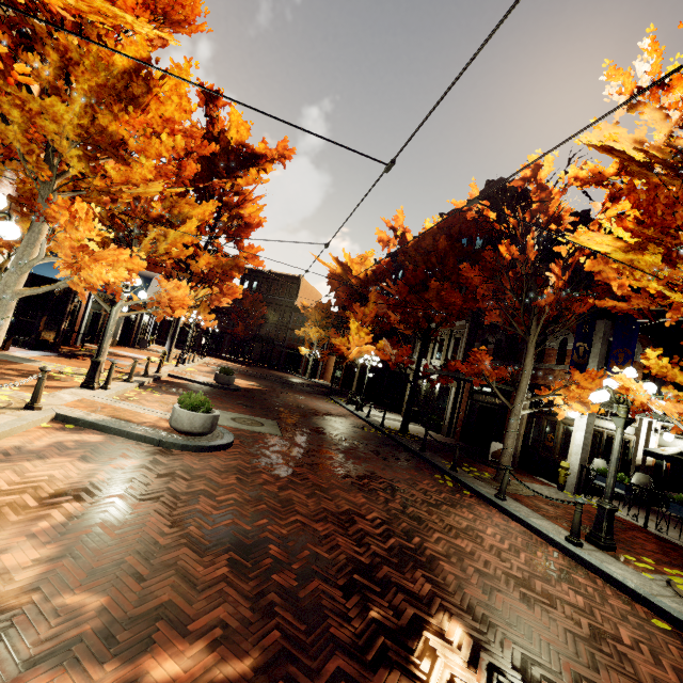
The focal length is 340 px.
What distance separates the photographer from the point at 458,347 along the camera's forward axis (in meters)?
19.4

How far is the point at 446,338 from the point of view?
20.4 m

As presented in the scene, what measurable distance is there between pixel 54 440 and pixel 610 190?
10.9 meters

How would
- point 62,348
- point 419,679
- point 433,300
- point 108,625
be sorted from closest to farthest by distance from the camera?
point 108,625
point 419,679
point 433,300
point 62,348

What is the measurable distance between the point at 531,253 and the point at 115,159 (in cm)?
1072

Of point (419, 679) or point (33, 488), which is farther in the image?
point (33, 488)

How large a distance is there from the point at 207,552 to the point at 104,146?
23.8 ft

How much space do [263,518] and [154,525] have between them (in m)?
1.45

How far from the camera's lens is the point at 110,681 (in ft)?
7.50

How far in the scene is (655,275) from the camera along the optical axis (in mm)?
5652

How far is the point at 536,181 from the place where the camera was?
10.3 metres

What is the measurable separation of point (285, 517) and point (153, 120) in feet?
27.7

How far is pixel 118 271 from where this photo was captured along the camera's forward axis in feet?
21.4

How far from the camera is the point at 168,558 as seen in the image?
3631 mm

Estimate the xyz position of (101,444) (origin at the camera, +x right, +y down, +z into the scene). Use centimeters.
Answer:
(-440, 189, 628)

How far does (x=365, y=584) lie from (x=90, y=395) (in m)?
8.57

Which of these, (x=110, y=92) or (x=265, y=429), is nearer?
(x=110, y=92)

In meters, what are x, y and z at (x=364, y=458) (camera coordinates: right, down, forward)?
(0.67, 3.41, 9.97)

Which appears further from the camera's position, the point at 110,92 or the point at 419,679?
the point at 110,92

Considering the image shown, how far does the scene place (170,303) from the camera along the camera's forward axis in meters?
12.7

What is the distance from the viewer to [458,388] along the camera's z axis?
722 inches

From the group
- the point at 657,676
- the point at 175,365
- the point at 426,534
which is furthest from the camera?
the point at 175,365

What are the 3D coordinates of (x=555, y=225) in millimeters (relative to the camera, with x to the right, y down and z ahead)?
(7264, -3931, 11594)
